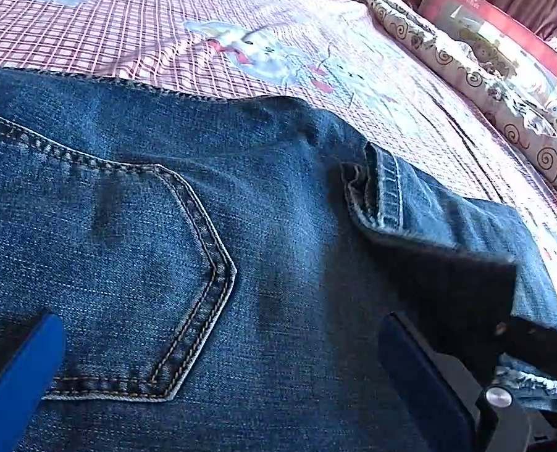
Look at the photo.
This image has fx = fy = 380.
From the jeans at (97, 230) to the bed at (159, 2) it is 0.347 m.
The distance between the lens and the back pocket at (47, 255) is 0.107 m.
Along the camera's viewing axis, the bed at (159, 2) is 0.355 m out.
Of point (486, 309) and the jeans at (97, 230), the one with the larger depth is point (486, 309).
